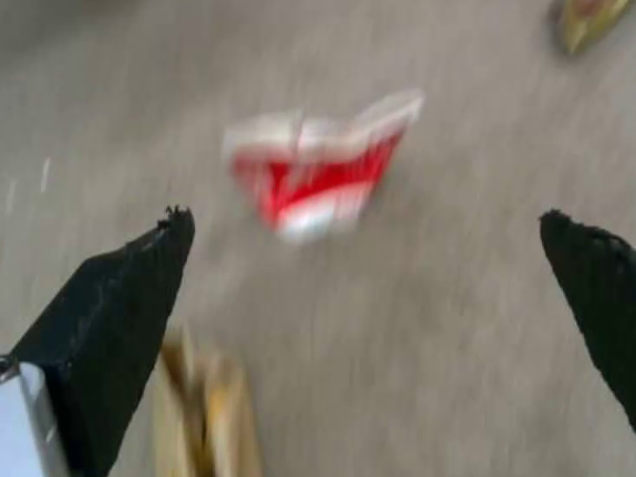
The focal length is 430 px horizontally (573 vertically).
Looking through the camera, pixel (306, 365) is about 0.345 metres away.
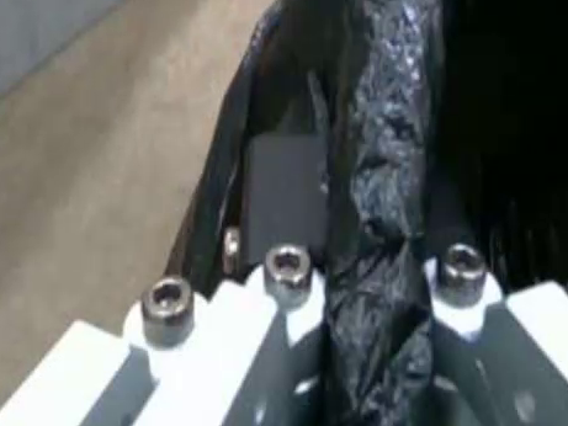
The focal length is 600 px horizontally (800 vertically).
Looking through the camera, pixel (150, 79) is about 0.560 metres away.
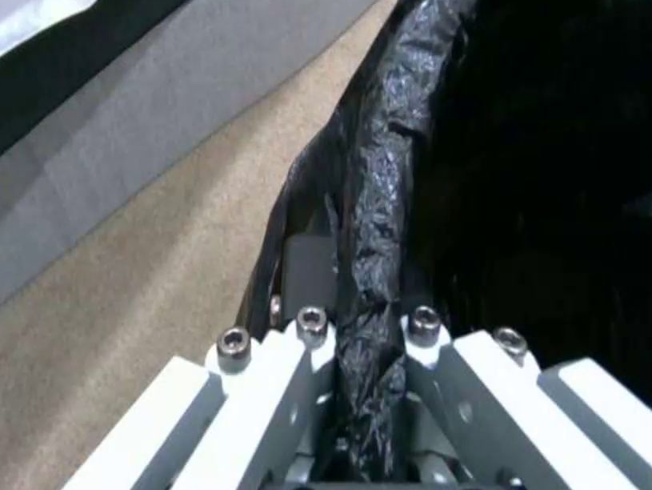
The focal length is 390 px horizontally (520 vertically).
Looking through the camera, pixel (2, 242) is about 0.395 metres away.
